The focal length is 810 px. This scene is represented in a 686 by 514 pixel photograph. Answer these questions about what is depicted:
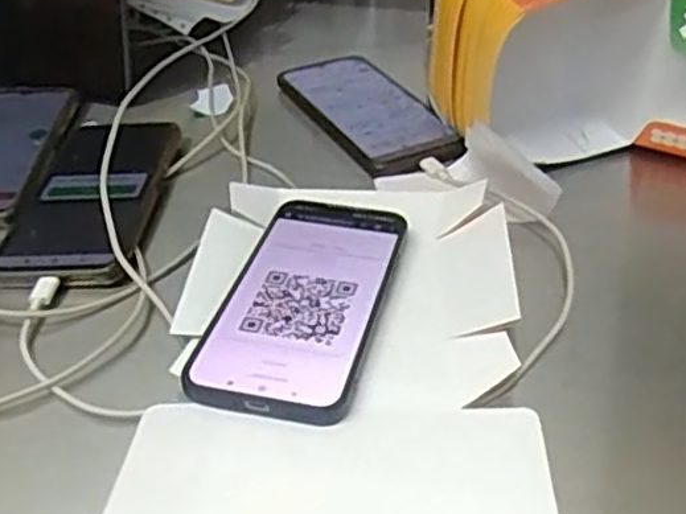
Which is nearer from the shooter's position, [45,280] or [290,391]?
[290,391]

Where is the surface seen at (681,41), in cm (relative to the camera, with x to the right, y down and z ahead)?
(21.3, -13.6, 49.8)

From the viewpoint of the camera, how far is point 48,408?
1.284 ft

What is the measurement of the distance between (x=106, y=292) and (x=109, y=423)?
10.1 centimetres

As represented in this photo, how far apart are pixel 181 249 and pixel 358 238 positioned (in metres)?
0.11

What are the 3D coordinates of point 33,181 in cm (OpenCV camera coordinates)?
(-20.2, -4.9, 53.7)

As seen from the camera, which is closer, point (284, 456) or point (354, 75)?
point (284, 456)

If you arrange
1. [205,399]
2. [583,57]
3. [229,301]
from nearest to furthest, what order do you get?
[205,399] < [229,301] < [583,57]

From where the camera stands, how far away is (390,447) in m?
0.35

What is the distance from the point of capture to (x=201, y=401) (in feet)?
1.22

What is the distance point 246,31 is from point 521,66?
0.30m

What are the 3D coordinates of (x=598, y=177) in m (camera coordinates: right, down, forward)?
(0.176, -0.055, 0.549)

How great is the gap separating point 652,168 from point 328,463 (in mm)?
343

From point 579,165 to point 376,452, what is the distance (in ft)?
0.93

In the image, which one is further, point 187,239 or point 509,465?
point 187,239

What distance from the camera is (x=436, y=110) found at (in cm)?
59.8

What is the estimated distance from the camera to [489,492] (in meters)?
0.33

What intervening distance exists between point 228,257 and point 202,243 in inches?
1.11

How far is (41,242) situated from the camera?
1.574 ft

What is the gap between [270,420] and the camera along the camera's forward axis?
14.40 inches

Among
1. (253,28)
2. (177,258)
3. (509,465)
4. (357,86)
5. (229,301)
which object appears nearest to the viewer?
(509,465)

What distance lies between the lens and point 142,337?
0.43m

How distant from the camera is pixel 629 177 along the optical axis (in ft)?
1.83
